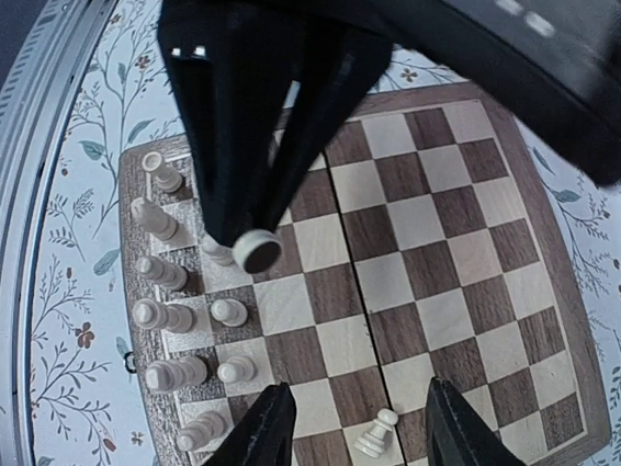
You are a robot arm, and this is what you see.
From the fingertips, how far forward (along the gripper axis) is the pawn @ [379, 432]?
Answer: 1.9 inches from the fingertips.
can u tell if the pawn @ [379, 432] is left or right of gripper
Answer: I'm going with right.
